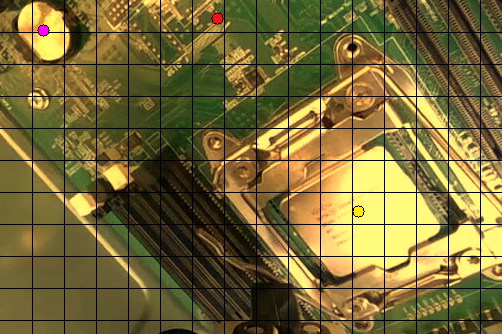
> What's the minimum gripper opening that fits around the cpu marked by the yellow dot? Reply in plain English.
The cpu marked by the yellow dot has a width of 43 millimetres.
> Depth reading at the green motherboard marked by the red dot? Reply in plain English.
The green motherboard marked by the red dot appears at a camera distance of 143 millimetres.
